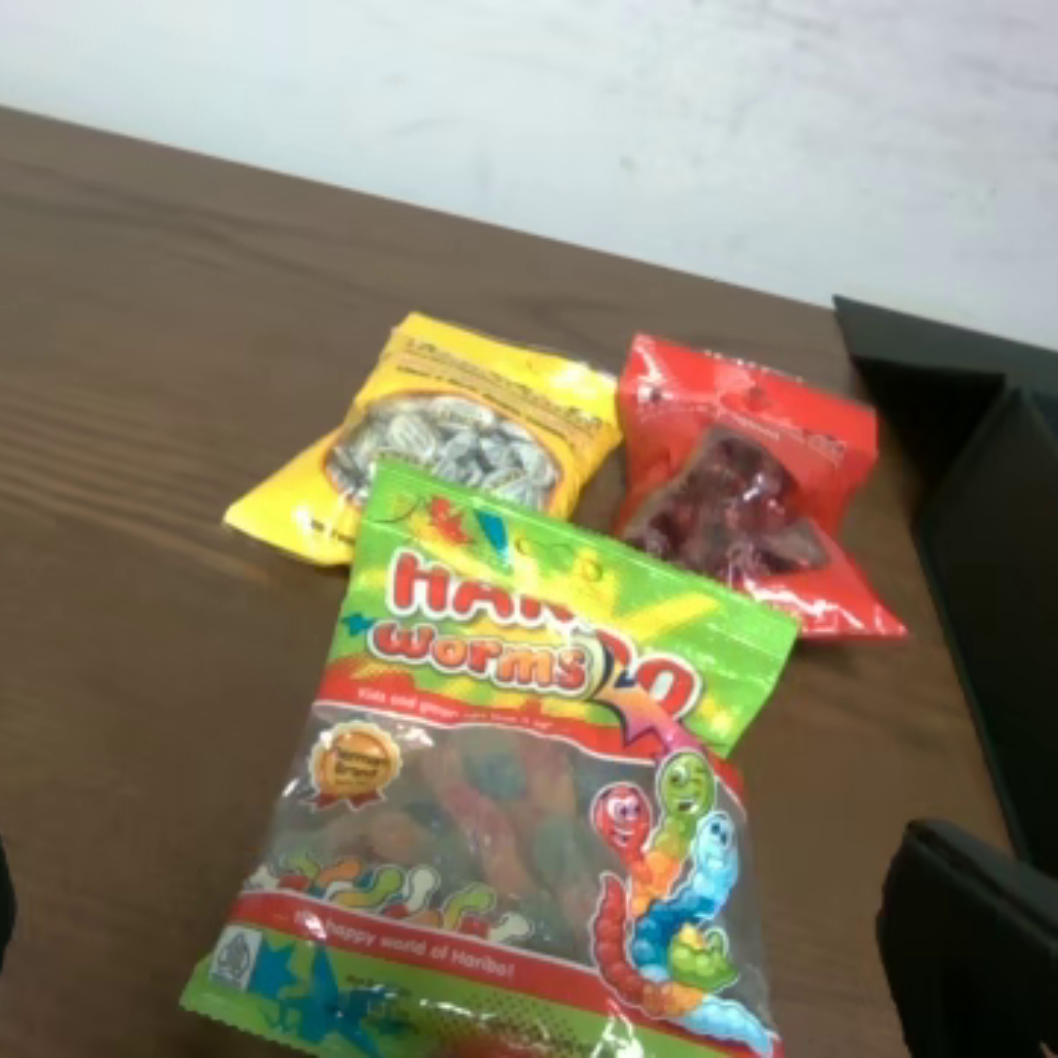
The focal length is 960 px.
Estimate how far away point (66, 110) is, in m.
0.63
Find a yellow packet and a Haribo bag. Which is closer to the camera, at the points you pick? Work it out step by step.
Yellow packet: at (480, 409), depth ~ 37.1 cm
Haribo bag: at (495, 909), depth ~ 23.2 cm
Compare the depths: 23.2 < 37.1
Closer: Haribo bag
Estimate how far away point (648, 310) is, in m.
0.55
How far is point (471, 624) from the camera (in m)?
0.30
